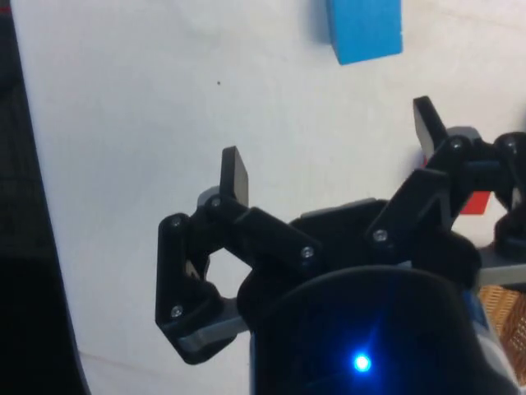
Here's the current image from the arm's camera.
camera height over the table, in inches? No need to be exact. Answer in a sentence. It's 17 inches up.
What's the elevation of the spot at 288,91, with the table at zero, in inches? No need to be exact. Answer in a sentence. Its height is 0 inches.
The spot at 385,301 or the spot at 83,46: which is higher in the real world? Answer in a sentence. The spot at 385,301 is higher.
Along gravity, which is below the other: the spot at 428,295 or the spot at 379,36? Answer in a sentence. It's the spot at 379,36.
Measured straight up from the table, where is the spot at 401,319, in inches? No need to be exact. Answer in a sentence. It's 14 inches up.
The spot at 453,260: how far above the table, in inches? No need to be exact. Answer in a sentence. It's 13 inches up.
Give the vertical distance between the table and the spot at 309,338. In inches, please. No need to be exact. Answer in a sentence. Its height is 14 inches.
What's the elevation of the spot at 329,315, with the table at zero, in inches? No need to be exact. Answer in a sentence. It's 14 inches up.
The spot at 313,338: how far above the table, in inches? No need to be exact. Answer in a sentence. It's 14 inches up.
